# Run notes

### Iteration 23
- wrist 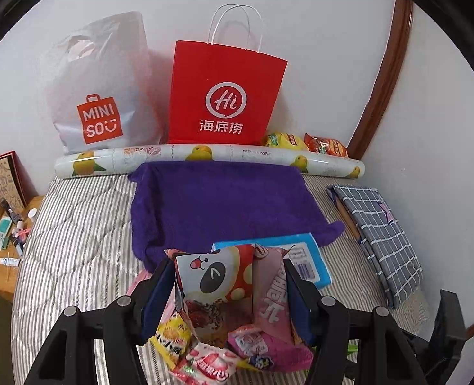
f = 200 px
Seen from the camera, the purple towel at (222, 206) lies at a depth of 367 mm.
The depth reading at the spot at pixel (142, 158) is 354 mm.
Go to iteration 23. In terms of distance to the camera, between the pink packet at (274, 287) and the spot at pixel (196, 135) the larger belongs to the spot at pixel (196, 135).

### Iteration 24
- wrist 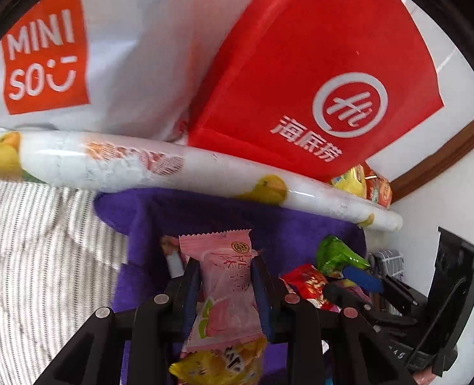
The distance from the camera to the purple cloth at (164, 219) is 148 mm.
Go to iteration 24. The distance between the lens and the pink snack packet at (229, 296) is 91 mm.
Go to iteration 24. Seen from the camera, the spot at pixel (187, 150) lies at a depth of 149 mm.
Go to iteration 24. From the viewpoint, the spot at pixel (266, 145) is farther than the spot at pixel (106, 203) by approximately 70 mm.
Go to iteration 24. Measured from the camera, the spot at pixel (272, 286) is 84 mm away.
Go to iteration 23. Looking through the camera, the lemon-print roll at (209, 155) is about 399 mm away.
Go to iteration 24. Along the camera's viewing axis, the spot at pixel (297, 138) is 202 mm out.
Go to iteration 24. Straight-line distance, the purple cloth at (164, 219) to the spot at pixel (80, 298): 102 mm.
